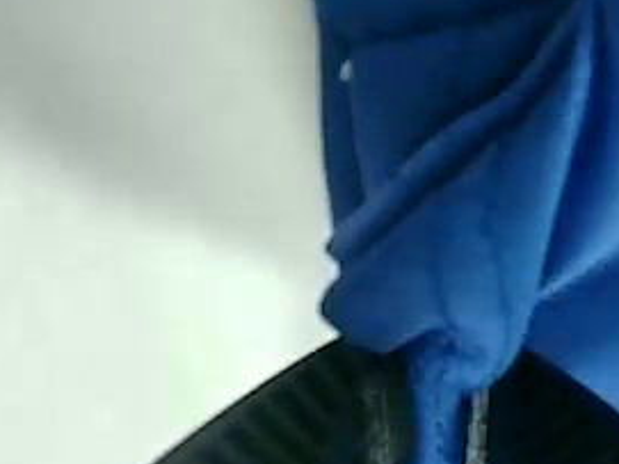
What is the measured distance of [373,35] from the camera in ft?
0.329

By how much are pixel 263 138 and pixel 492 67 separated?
0.027m

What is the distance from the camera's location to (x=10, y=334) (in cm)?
14.9

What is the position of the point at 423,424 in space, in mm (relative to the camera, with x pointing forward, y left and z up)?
(123, -13, -23)

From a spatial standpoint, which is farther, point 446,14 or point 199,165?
point 199,165

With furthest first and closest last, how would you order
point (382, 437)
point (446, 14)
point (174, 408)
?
point (174, 408), point (382, 437), point (446, 14)

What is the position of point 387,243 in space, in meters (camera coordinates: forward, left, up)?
(0.112, -0.008, -0.001)

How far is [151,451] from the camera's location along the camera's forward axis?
15.7 cm

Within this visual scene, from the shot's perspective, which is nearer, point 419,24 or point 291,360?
point 419,24

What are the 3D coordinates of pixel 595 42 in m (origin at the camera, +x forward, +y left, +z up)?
(0.094, -0.027, 0.018)

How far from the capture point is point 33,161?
0.416 ft

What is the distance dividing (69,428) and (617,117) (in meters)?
0.098

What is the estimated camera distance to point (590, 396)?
0.109 m

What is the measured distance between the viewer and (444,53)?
99 millimetres

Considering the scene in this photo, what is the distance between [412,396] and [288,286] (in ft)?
0.065

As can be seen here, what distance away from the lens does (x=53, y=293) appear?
0.463 feet

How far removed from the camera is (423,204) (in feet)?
0.356

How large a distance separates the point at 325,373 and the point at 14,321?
0.164 ft

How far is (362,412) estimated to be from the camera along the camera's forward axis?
0.114 m

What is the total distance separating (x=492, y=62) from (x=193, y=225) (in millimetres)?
44

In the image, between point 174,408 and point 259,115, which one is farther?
point 174,408

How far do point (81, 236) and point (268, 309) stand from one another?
0.080 feet

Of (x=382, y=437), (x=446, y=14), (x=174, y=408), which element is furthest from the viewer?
(x=174, y=408)
